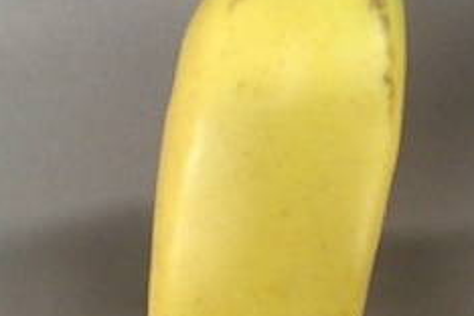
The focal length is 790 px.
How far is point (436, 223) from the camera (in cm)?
18.8
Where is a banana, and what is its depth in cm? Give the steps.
Position in the image: (282, 136)
Edges: (155, 206), (375, 243)
Apparent size = sqrt((375 - 155)^2 + (243 - 206)^2) = 223 px
True size ≈ 3.3 cm
Distance = focal length * true size / apparent size = 790 * 3.3 / 223 = 11.7 cm
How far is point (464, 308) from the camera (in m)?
0.198
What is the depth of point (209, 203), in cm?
11.3
